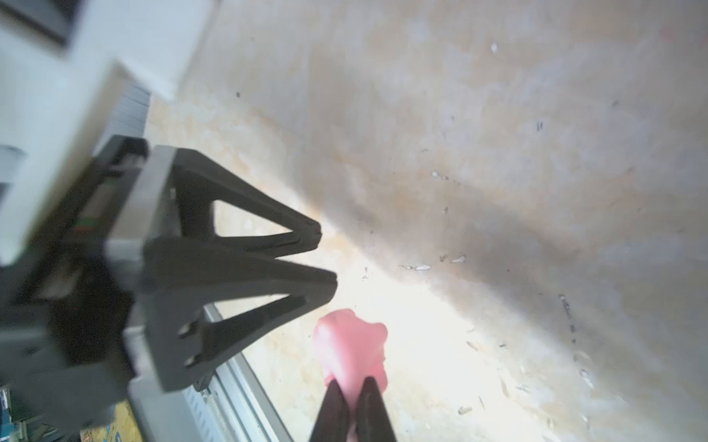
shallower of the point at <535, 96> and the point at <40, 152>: point at <40, 152>
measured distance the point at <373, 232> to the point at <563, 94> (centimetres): 11.7
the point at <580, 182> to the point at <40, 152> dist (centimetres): 18.4
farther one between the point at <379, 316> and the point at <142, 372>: point at <379, 316>
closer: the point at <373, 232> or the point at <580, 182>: point at <580, 182>
